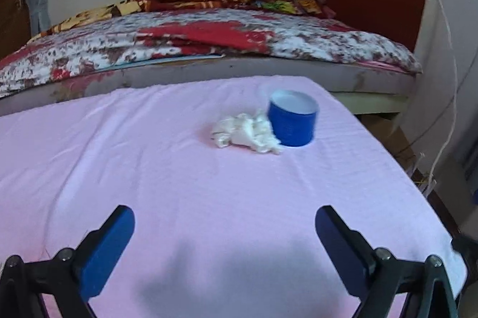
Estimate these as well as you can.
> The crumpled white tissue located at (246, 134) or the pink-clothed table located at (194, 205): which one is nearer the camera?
The pink-clothed table, it seems.
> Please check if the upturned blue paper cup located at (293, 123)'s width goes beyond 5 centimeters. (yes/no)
yes
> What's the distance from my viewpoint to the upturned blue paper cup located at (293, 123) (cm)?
Maybe 27.6 centimeters.
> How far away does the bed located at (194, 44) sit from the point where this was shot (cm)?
I'd estimate 46.6 centimeters.
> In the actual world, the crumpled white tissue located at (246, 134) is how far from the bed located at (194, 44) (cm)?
They're about 30.9 centimeters apart.
